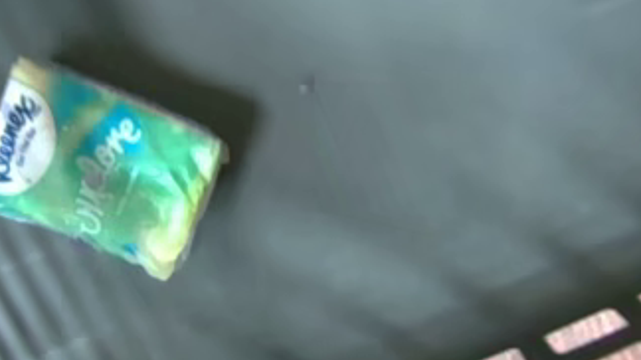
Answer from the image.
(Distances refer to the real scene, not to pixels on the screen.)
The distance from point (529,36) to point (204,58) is 4.6in.
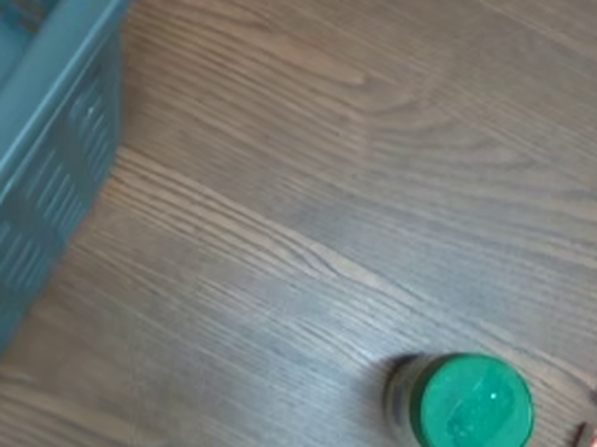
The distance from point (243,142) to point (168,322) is 5.2in.
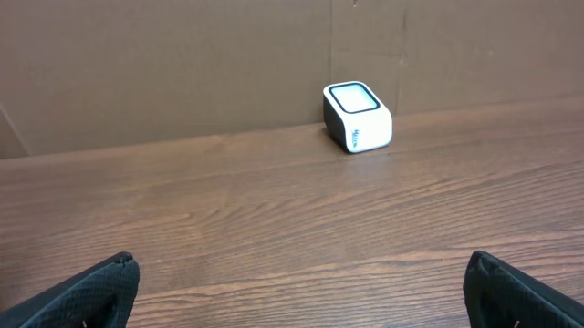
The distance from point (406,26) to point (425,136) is 8.4in.
